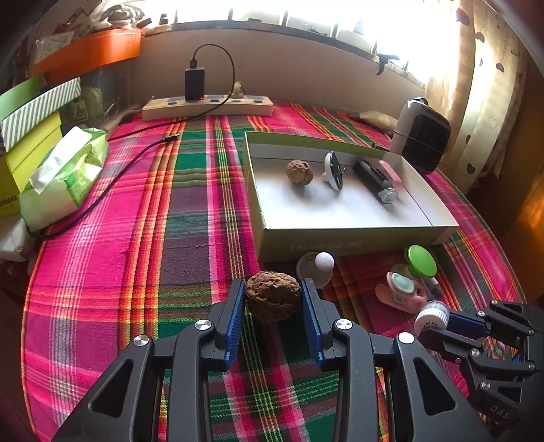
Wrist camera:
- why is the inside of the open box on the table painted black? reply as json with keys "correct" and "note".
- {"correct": false, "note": "the inside of the open box is white, not black"}
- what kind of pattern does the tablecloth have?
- it has a plaid pattern with pink, red, green and dark lines.
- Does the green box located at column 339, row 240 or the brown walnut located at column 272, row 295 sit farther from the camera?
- Farther: the green box
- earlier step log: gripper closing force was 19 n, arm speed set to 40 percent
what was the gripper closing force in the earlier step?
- 19 n
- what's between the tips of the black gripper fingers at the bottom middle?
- a round, brown, wrinkled thing that looks like a walnut is between the fingertips.
